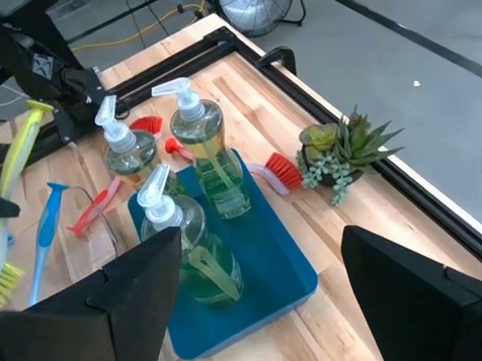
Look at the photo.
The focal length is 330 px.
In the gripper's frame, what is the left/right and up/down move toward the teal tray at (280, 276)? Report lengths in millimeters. Move 51 millimeters to the right and 226 millimeters down.
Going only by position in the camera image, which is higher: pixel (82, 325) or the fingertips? The fingertips are higher in the camera image.
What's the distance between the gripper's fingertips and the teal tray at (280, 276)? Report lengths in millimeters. That's about 364 millimeters.
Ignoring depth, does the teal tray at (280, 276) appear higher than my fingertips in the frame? No.
